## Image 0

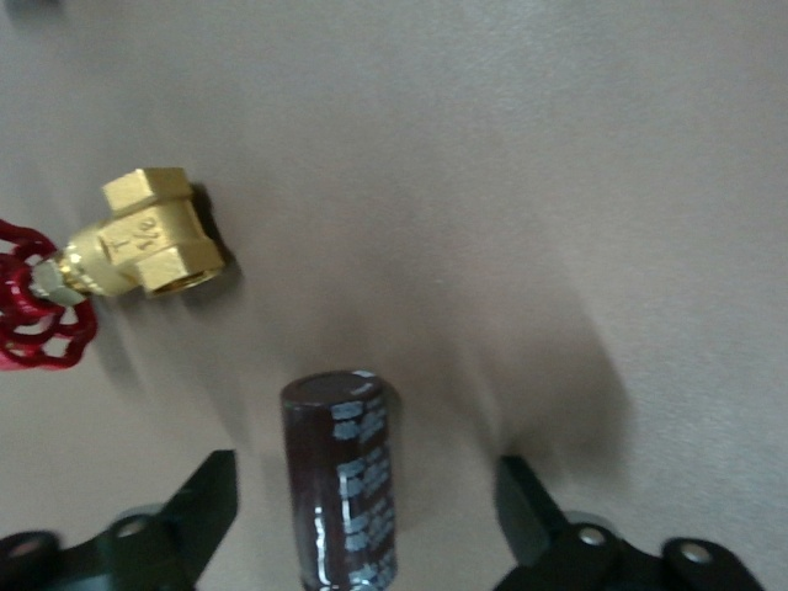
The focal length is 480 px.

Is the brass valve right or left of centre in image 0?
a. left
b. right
a

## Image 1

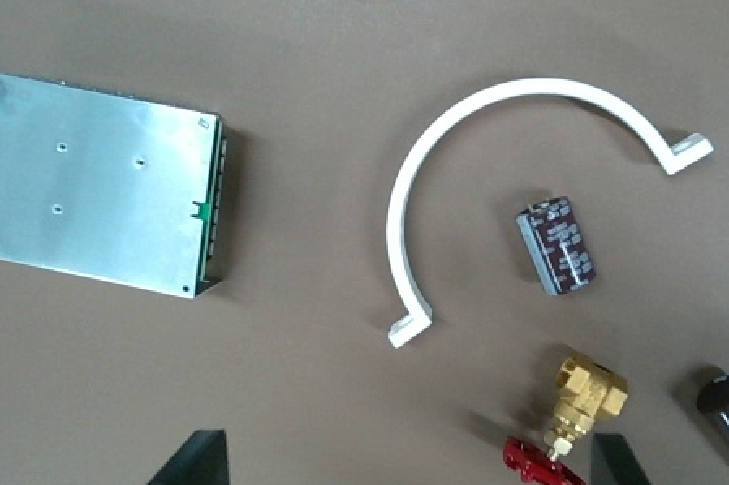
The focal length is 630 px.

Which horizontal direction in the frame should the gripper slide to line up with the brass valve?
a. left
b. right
b

